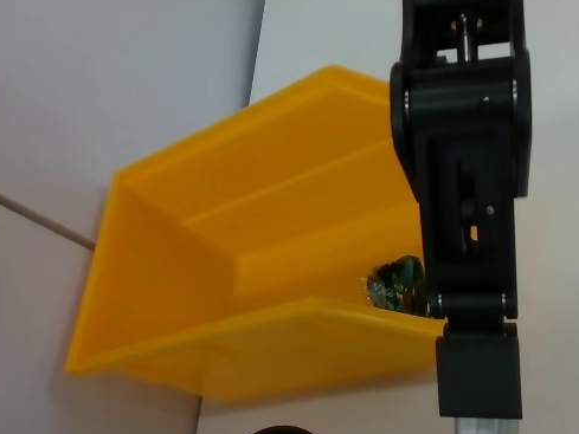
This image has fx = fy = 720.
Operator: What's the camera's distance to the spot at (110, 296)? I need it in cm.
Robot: It's 44.3 cm away.
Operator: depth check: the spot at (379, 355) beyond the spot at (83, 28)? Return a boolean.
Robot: false
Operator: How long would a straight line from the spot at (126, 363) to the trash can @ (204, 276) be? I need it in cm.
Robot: Approximately 12.2 cm.
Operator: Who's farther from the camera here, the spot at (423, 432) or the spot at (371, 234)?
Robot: Looks like the spot at (371, 234).
